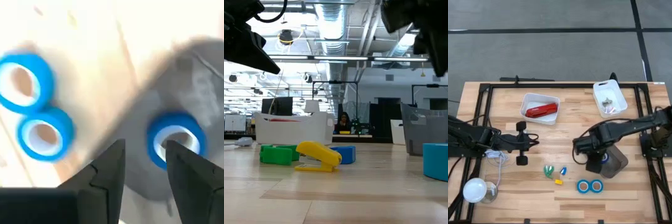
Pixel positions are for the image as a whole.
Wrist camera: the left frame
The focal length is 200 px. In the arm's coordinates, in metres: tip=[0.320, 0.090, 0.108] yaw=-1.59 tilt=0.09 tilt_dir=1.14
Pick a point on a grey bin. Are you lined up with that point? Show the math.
Grey bin: at (221, 99)
Where the gripper would land: (147, 96)
Offset right in the picture ~ 0.078 m
Offset up in the picture ~ -0.003 m
Picture right, in the arm's axes = (cos(yaw), sin(yaw)) = (cos(-1.59), sin(-1.59)) = (-0.019, -1.000)
Picture up, in the arm's axes = (-sin(yaw), cos(yaw)) = (1.000, -0.019)
Move = offset right * picture right + offset up * picture up = 0.078 * (-0.019, -1.000) + (-0.003) * (1.000, -0.019) = (-0.004, -0.078) m
New position = tip + move = (0.320, 0.090) + (-0.004, -0.078) = (0.316, 0.012) m
Length of the move = sqrt((-0.004)**2 + (-0.078)**2) = 0.078 m
Lined up (within 0.02 m)? 0.078 >= 0.02, so no
